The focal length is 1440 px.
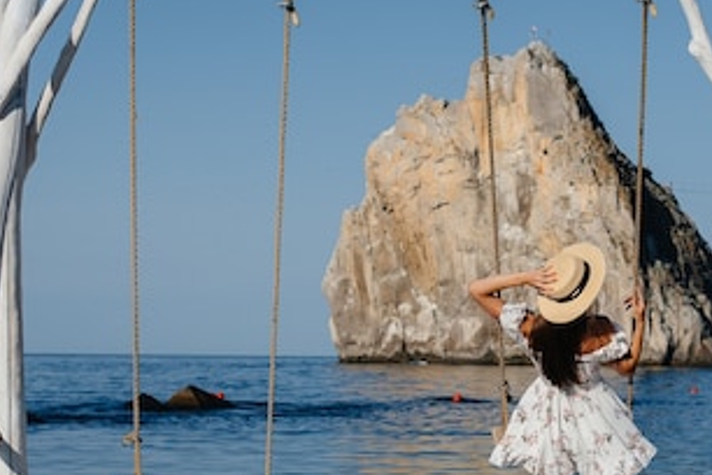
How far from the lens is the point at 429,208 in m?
79.5

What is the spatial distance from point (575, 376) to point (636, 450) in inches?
24.3

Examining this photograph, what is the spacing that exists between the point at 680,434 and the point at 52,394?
29.1 m

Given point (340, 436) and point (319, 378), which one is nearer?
point (340, 436)

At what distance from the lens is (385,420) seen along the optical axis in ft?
123

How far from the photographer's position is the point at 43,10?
24.6ft

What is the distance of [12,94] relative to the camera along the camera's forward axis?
24.4ft

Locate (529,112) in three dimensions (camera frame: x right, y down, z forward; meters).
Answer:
(9.21, -6.63, 75.87)

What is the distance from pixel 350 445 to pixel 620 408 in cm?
1863

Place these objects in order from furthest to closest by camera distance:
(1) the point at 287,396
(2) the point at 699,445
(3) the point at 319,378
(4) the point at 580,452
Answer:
(3) the point at 319,378 → (1) the point at 287,396 → (2) the point at 699,445 → (4) the point at 580,452

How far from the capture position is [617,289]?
6786 centimetres

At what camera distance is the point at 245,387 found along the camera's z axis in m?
65.7

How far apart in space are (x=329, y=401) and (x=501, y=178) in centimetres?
3160

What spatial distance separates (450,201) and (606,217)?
9196 mm

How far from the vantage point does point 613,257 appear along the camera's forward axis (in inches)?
2769

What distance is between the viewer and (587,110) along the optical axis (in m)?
77.6

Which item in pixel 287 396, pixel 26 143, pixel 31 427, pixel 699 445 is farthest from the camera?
pixel 287 396

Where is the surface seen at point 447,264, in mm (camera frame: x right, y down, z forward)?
(5112, 1488, 79719)

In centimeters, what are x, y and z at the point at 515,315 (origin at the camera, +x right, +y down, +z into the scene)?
(102, 50, 914)

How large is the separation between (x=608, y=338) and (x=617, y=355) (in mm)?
168

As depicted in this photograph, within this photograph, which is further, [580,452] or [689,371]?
[689,371]

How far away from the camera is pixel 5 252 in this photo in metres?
7.88

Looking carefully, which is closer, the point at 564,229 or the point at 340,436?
the point at 340,436
